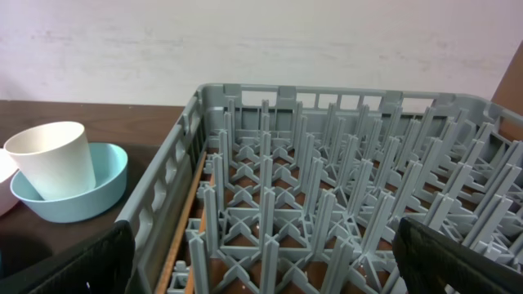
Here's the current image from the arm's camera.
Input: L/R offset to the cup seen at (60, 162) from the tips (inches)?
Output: Left: 8.4 in
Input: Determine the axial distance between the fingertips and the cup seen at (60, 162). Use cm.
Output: 17.5 cm
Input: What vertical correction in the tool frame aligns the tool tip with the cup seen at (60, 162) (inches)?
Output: Down: 2.5 in
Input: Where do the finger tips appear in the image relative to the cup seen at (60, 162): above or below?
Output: Below
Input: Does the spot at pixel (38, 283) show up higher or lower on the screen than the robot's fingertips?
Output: Lower
